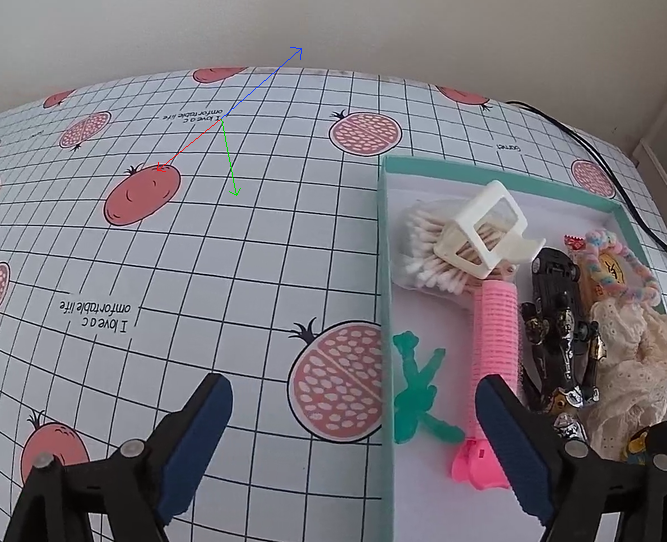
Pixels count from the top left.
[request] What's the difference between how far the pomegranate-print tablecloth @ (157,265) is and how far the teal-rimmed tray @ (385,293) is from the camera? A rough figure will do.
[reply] 30mm
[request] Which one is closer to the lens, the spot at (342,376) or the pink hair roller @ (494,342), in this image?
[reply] The pink hair roller @ (494,342)
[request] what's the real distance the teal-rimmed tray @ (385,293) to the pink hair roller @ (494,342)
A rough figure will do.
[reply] 63mm
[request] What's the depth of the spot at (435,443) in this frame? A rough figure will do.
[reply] 158mm
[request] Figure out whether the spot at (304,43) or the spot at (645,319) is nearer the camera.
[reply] The spot at (645,319)
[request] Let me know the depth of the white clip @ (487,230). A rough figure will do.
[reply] 172mm
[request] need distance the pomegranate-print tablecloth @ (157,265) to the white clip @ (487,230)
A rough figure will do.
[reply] 206mm
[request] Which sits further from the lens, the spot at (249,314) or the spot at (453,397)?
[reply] The spot at (249,314)
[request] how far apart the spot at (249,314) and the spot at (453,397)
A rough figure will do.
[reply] 125mm
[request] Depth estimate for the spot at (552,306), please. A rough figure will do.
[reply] 173mm
